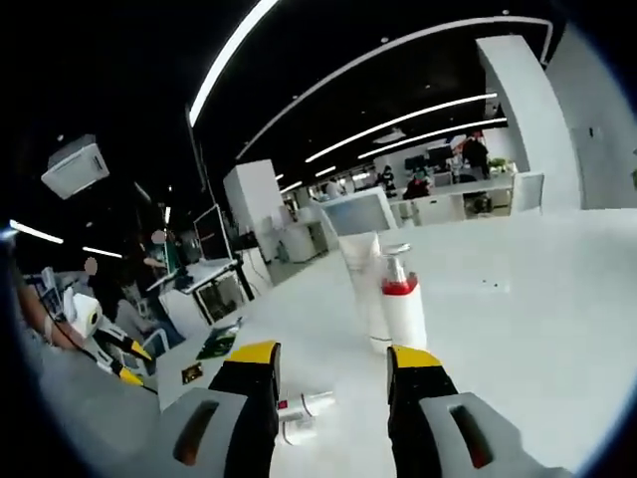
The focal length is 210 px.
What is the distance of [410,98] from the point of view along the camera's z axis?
10.464 ft

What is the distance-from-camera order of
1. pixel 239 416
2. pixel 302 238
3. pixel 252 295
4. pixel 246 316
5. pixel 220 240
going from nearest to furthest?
pixel 239 416, pixel 246 316, pixel 220 240, pixel 252 295, pixel 302 238

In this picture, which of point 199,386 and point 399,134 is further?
point 399,134

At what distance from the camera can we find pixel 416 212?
84.88 inches

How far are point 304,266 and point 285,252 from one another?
847 mm

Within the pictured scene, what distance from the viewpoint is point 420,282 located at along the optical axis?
46.4 cm

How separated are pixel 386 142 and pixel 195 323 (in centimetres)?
562.8

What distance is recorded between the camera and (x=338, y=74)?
209.9 cm

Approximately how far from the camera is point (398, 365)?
0.081m

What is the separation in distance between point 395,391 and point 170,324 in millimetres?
2032

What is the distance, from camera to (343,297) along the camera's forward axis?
0.524m

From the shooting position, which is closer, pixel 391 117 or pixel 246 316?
pixel 246 316

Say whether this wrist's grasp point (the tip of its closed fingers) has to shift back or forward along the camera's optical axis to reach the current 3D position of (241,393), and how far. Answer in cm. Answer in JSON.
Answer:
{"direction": "back", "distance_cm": 7.0}

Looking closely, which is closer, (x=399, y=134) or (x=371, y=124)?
(x=371, y=124)

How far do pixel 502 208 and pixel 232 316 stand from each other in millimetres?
4407

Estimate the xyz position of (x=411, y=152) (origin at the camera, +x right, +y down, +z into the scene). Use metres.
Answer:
(1.992, -2.420, 4.600)

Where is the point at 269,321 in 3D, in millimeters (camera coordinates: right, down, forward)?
(-163, 187, 511)

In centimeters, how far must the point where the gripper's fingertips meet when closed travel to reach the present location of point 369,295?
14.1

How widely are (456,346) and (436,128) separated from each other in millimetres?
5998

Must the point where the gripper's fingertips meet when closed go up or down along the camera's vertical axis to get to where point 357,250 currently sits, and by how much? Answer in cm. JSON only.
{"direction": "up", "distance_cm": 5.4}

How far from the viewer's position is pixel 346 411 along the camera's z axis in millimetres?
204

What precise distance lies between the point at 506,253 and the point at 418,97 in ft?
14.173

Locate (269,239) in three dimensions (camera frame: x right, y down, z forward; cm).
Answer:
(-141.9, -23.1, 464.0)

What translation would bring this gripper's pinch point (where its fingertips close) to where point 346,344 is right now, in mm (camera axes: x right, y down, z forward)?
(15, 110, 215)

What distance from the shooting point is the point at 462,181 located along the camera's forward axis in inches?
120.80

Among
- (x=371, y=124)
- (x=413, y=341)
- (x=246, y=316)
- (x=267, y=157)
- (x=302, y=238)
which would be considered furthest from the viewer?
(x=267, y=157)

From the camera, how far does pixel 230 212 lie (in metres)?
4.926
